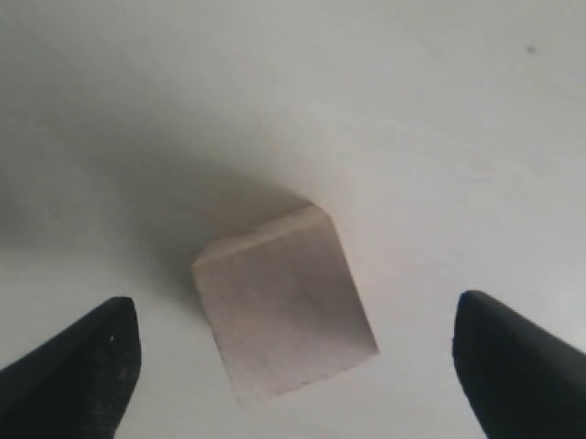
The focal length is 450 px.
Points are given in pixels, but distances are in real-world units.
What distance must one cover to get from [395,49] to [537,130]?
5.7 centimetres

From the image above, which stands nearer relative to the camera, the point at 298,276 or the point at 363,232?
the point at 298,276

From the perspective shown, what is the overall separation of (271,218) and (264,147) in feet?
0.08

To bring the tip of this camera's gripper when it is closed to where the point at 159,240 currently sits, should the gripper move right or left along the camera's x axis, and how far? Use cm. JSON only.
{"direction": "left", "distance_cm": 4.6}

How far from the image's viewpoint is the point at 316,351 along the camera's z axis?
117 mm

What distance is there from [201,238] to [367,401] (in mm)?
83

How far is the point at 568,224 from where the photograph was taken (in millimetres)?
160

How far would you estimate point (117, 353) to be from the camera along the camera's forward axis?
0.348 ft

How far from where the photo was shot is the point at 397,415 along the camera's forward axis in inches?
6.43

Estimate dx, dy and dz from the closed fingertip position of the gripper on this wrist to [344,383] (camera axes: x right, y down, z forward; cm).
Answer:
(1.8, 3.1, 4.1)

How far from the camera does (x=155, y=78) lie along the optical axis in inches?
5.87

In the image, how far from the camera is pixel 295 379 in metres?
0.12

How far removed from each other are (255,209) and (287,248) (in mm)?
42

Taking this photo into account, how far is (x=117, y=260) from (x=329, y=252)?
7.9 cm

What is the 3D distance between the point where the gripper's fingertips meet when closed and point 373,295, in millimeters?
47

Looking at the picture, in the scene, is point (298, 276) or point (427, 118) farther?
point (427, 118)

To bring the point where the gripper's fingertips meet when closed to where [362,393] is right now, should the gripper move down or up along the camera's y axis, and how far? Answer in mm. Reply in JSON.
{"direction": "down", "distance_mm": 34}

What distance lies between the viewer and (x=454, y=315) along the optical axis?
161 mm

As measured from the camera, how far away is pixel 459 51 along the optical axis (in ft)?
0.50

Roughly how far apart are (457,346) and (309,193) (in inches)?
2.59

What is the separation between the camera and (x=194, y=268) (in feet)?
0.38

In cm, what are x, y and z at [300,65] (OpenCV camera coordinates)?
(0.3, -4.6, 15.1)

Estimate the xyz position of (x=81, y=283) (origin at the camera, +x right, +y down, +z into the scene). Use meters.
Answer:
(-0.071, 0.027, 0.154)

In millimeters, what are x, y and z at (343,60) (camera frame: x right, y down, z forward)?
(18, -47, 151)
